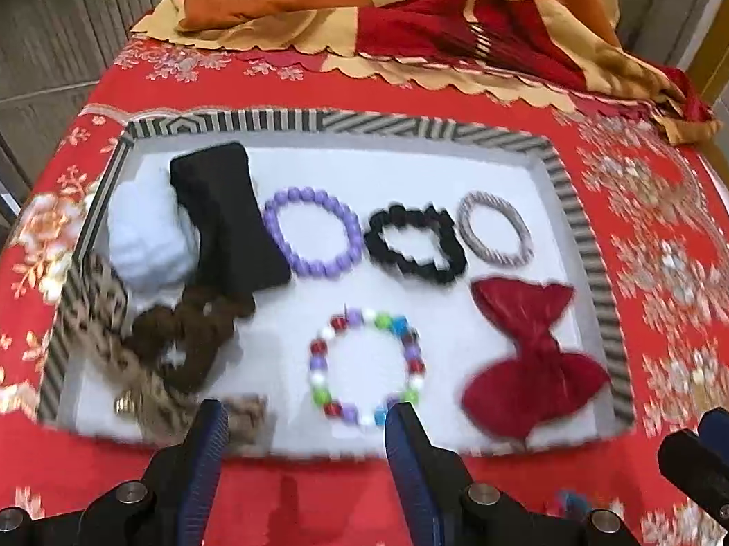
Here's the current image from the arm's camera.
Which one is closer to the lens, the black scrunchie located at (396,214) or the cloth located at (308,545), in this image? the cloth
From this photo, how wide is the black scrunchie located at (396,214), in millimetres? 64 mm
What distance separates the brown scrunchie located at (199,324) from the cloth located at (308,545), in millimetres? 132 mm
